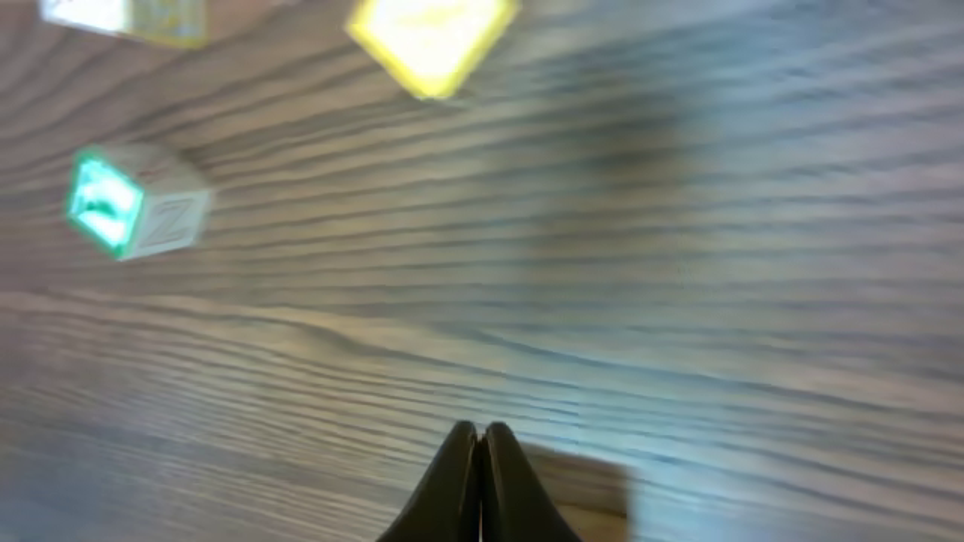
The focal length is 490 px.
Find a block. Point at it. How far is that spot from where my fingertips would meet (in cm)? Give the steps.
Where the fingertips would meet: pixel (476, 448), depth ≈ 9.5 cm
Block: pixel (142, 194), depth ≈ 16.2 cm
Forward = object depth − fingertip depth = 16.2 − 9.5 = 6.7 cm
Right of the fingertips ≈ -11.2 cm
Down from the fingertips ≈ -6.0 cm
Straight-line distance = √(forward² + right² + down²) = √(6.7² + (-11.2)² + (-6.0)²) = 14.4 cm
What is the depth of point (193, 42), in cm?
17.3
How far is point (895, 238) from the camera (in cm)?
12.7
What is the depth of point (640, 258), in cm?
14.7
